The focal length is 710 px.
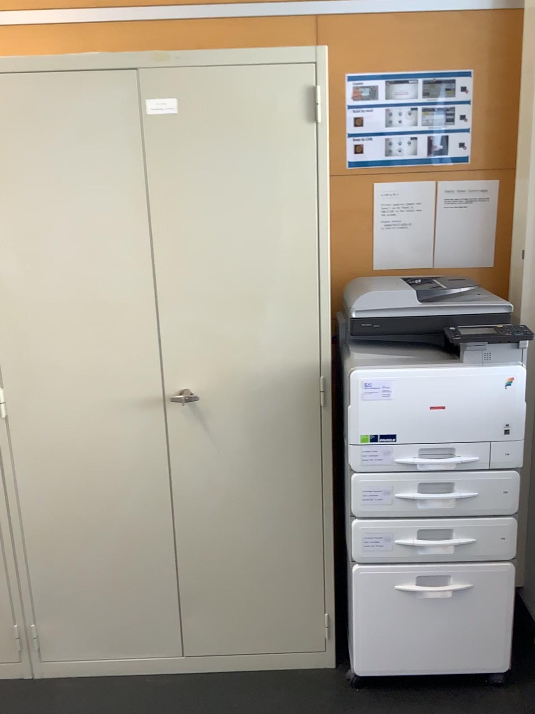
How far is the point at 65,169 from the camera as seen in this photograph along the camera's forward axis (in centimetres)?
194

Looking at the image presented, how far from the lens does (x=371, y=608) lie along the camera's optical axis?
6.91ft

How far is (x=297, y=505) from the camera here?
217cm

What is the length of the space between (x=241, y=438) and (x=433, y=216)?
41.0 inches

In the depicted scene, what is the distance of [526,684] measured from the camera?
7.26 feet

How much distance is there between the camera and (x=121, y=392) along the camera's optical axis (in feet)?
6.89

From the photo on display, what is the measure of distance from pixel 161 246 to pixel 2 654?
4.76ft

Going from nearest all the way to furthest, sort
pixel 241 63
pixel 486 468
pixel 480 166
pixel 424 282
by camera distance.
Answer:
pixel 241 63 → pixel 486 468 → pixel 424 282 → pixel 480 166

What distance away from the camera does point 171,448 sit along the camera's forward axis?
2.13 m

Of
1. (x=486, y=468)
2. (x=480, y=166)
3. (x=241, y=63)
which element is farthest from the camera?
(x=480, y=166)

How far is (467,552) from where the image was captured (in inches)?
81.6

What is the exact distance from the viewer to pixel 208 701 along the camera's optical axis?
2190 mm

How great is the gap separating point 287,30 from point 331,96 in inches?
9.8

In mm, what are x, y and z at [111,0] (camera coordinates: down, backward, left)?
(-1157, -2323, 505)

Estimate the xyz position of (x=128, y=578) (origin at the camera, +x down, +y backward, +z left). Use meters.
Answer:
(0.70, -2.25, 0.44)

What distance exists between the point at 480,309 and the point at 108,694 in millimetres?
1663

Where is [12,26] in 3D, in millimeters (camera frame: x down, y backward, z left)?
(-1072, -2333, 829)

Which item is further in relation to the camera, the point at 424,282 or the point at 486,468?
the point at 424,282

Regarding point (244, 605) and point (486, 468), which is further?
point (244, 605)

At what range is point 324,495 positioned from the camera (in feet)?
8.00

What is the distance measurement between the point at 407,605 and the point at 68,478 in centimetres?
110

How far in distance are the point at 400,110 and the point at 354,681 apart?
1.87m

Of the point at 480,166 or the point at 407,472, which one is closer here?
the point at 407,472
